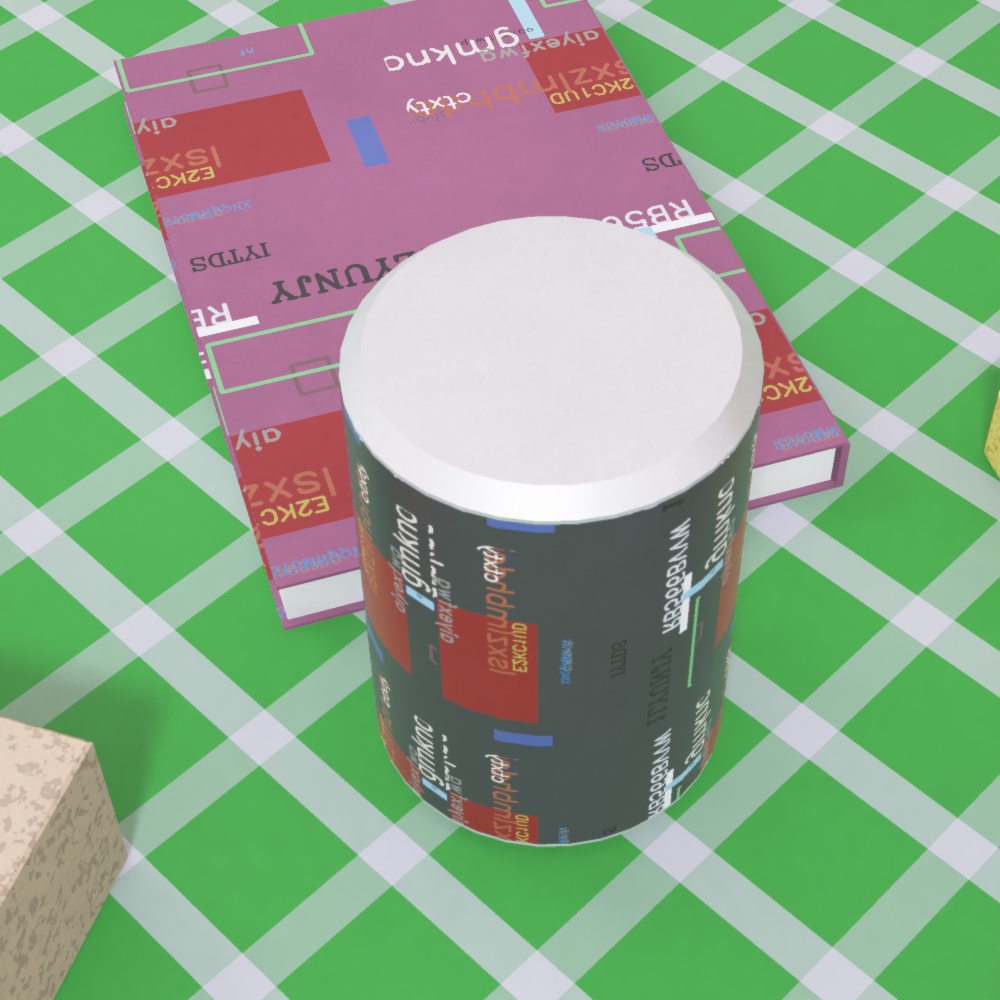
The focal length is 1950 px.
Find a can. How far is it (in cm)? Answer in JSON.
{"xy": [550, 520], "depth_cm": 31.6}
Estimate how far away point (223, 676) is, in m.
0.427
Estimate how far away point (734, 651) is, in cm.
42.9
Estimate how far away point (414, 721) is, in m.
0.379
